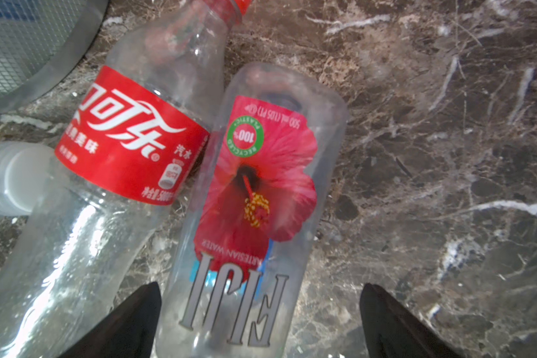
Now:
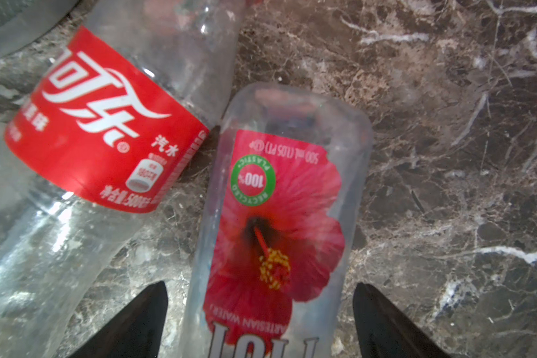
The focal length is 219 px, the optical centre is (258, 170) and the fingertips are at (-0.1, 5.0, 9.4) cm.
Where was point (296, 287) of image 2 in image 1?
[273, 227]
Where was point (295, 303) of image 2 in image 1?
[271, 241]
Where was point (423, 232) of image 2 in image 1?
[413, 196]
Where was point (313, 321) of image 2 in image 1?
[286, 262]
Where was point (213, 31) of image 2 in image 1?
[204, 52]
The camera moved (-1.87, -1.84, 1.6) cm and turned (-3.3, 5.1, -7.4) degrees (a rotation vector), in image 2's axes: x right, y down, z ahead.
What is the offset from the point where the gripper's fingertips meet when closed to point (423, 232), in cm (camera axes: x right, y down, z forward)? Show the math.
In image 1: (413, 196)
Lens distortion: small
With the camera's turn undone = (413, 196) rotated by (3.3, -5.1, 7.4) degrees = (381, 200)
Parallax in x = 381 − 423 = -42 px
Pixels from centre = 381 − 258 = 123 px
Depth = (focal length × move right − pixels from centre × move ahead) / parallax = (219 × (-1.87) − 123 × 1.6) / (-42) = (-409.53 − 196.8) / (-42) = -606.33 / (-42) = 14.4 cm
Right of the camera ≈ 10.9 cm
Down from the camera ≈ 3.8 cm
Offset = (right, down, depth) − fingertips = (10.9, 3.8, 14.4) − (-0.1, 5.0, 9.4) = (11.0, -1.2, 5.0) cm
Would closing now pinch that exact spot? no
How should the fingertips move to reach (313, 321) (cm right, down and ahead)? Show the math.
In image 1: (286, 262)
Lens distortion: small
With the camera's turn undone = (286, 262) rotated by (3.3, -5.1, 7.4) degrees = (255, 249)
Parallax in y = 249 − 321 = -72 px
Pixels from centre = 249 − 170 = 79 px
Depth = (focal length × move down − pixels from centre × move ahead) / parallax = (219 × (-1.84) − 79 × 1.6) / (-72) = (-402.96 − 126.4) / (-72) = -529.36 / (-72) = 7.4 cm
Right of the camera ≈ 1.9 cm
Down from the camera ≈ 4.7 cm
Offset = (right, down, depth) − fingertips = (1.9, 4.7, 7.4) − (-0.1, 5.0, 9.4) = (2.0, -0.3, -2.0) cm
Would closing now pinch that exact spot? maybe
